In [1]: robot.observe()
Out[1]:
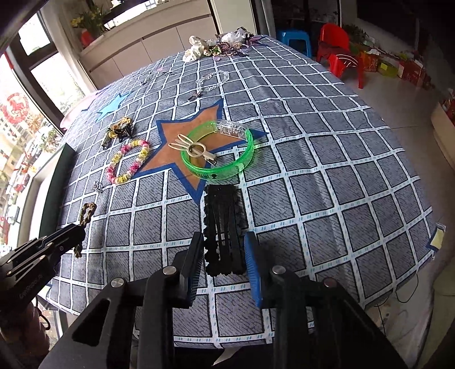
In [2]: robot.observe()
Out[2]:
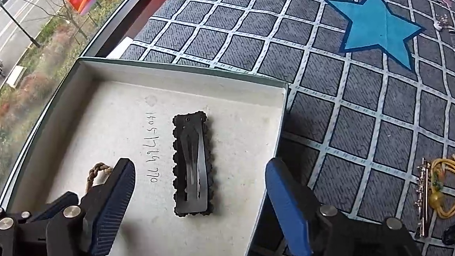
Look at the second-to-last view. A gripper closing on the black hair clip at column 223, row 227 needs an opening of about 3 centimetres.
